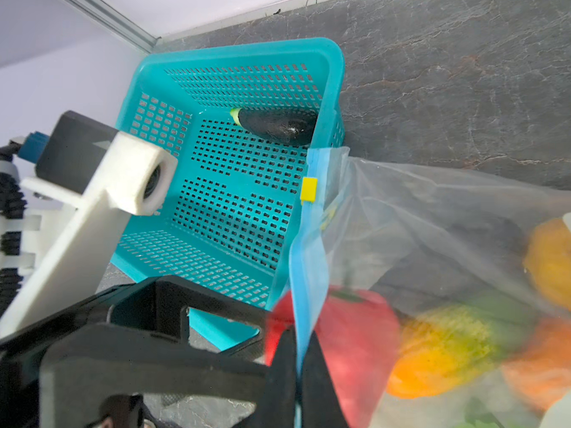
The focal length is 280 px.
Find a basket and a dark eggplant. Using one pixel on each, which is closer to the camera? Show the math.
Basket: pixel (238, 221), depth ≈ 39.1 cm
Dark eggplant: pixel (278, 124), depth ≈ 33.8 cm
Compare the depths: 33.8 < 39.1
Closer to the camera: dark eggplant
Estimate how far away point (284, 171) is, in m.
0.37
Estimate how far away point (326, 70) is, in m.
0.26
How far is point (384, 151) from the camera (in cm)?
30.7
